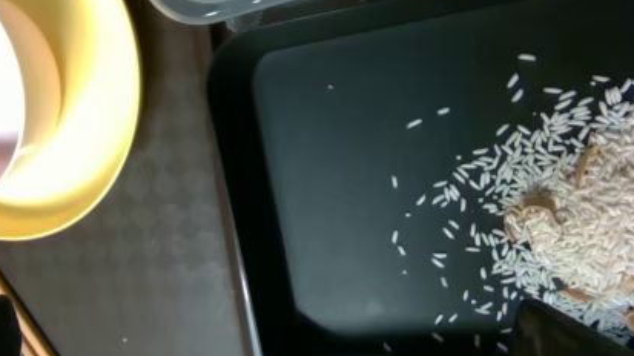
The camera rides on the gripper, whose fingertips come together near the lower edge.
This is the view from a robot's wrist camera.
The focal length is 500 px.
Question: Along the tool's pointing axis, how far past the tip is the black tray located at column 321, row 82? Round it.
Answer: Estimated 16 centimetres.

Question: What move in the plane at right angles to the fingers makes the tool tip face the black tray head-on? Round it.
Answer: About 3 centimetres to the right and 1 centimetre up.

